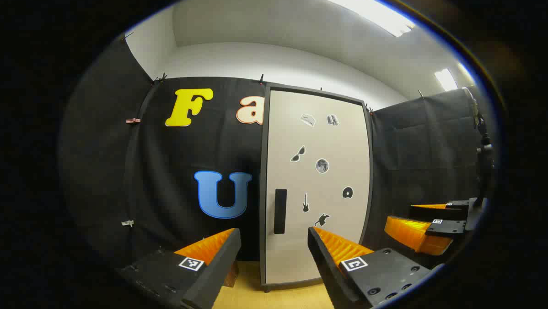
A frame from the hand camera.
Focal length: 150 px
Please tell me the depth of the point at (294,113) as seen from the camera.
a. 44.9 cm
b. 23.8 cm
a
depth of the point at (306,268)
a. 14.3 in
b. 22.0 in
a
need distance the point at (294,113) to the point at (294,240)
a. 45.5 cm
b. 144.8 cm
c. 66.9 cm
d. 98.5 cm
a
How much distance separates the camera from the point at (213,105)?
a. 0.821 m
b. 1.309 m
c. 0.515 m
a
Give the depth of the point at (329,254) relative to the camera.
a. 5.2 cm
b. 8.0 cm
b
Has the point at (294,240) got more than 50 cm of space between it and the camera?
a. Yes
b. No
b
